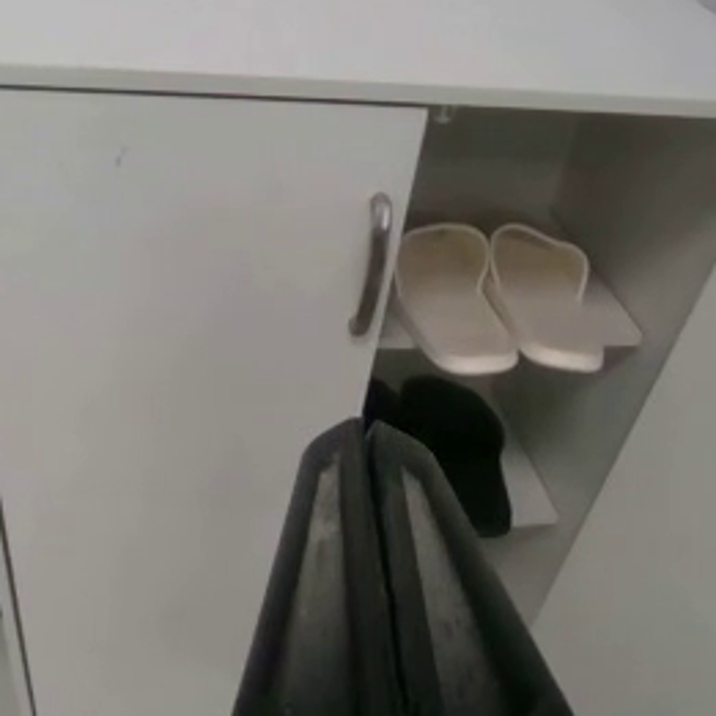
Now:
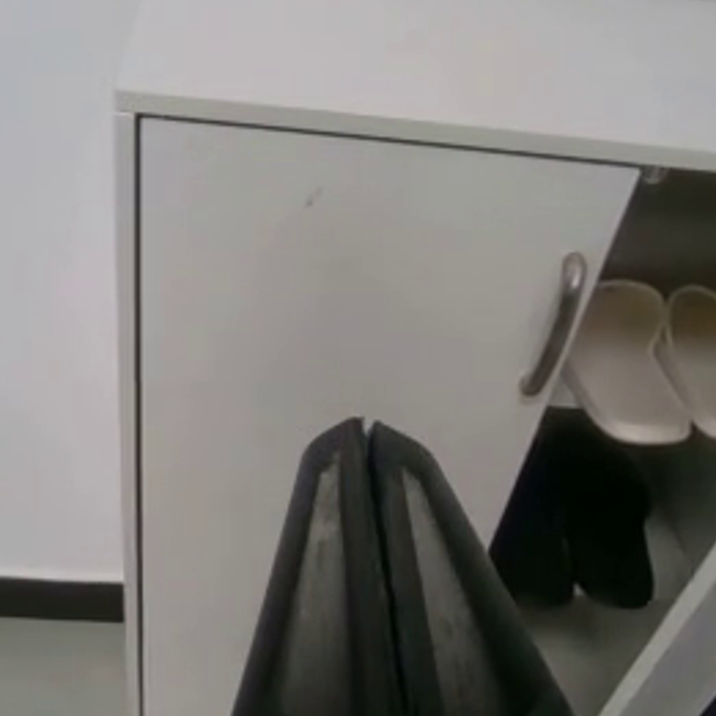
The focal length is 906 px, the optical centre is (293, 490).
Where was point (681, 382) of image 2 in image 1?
[508, 315]
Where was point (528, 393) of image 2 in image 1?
[357, 333]
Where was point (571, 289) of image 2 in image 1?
[382, 229]
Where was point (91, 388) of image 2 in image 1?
out of view
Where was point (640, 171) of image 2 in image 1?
[429, 110]
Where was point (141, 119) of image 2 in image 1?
out of view
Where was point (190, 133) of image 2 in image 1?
out of view
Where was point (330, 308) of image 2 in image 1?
[155, 265]
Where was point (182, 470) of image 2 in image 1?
[32, 441]
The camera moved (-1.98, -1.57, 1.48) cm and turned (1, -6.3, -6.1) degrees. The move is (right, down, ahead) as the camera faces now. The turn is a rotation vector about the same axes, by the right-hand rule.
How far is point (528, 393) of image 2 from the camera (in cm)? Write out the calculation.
In image 1: (357, 333)
Lens distortion: small
Without the rotation = (357, 333) rotated by (-1, 6.3, 6.1) degrees = (474, 360)
Shift in x = 474 − 528 = -54 px
Pixels from centre = 474 − 293 = 181 px
Depth = (focal length × move right − pixels from centre × move ahead) ÷ shift = (906 × (-1.98) − 181 × 1.48) ÷ (-54) = (-1793.88 − 267.88) ÷ (-54) = -2061.76 ÷ (-54) = 38.2 cm
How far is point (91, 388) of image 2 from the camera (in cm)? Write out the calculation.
In image 1: out of view, so can't triangulate
Depth by eye ≈ 61.5 cm
